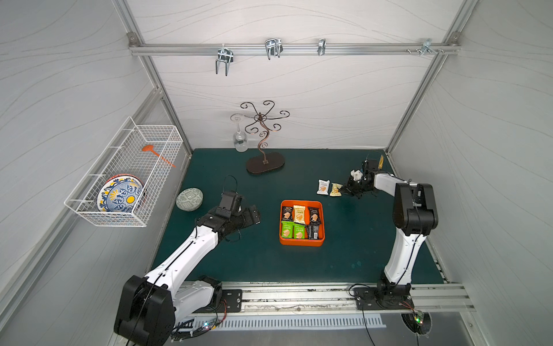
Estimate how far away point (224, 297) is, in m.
0.75
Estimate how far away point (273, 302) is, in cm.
76.0
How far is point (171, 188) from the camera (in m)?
1.09
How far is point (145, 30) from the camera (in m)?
0.80
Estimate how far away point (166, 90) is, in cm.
97.2
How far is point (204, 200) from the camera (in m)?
1.00
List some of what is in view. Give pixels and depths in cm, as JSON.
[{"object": "black chocolate bar packet", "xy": [313, 227], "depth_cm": 89.9}, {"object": "aluminium top rail", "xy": [415, 48], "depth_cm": 81.1}, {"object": "orange plastic storage box", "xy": [298, 242], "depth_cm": 87.4}, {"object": "blue yellow painted plate", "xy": [122, 193], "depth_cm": 63.3}, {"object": "orange plastic spoon", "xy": [148, 147], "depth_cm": 78.8}, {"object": "metal single hook", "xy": [321, 50], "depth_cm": 79.5}]
